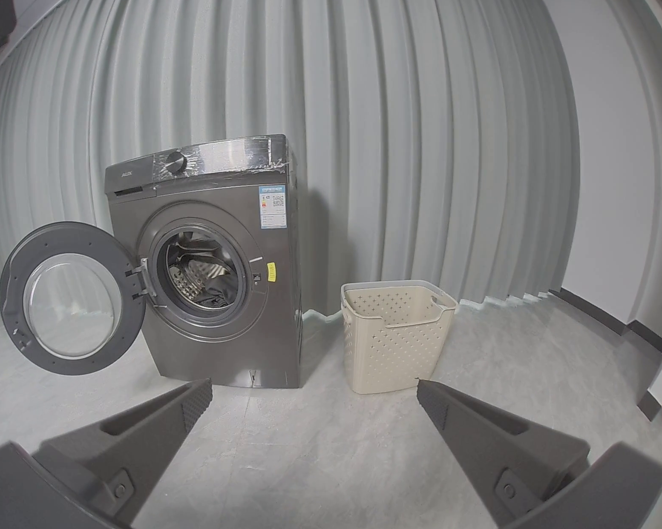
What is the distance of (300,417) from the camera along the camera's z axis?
2.110 ft

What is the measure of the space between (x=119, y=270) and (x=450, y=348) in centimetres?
137.2

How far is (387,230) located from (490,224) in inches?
26.71

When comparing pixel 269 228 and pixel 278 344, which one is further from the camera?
pixel 278 344

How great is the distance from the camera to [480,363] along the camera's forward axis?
2.848ft

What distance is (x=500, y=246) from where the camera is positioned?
1255 millimetres

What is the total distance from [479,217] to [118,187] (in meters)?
1.672

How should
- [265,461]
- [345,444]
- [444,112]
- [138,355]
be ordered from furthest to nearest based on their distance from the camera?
[444,112] → [138,355] → [345,444] → [265,461]

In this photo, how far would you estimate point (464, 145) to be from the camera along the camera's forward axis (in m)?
1.045

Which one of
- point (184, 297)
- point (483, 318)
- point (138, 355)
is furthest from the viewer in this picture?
point (483, 318)

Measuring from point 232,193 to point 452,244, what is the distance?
3.944ft

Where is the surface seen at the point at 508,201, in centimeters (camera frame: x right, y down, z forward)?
(111.3, -39.4, 115.5)

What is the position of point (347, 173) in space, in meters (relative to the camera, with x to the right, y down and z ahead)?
(0.087, -0.460, 1.078)

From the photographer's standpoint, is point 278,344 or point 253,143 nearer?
point 253,143

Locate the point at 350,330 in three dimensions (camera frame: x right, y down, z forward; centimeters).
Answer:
(6.7, 21.7, 71.3)

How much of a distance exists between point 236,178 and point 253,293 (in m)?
0.324

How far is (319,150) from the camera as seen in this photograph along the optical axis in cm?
99.6

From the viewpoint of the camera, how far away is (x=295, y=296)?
0.695 meters

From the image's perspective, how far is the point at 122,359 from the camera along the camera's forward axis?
0.753 metres

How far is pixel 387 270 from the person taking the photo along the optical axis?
123.7 cm

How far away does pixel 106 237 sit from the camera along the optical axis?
1.427ft

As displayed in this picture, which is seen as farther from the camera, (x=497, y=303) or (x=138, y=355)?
(x=497, y=303)

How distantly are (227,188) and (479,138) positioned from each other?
1.317m
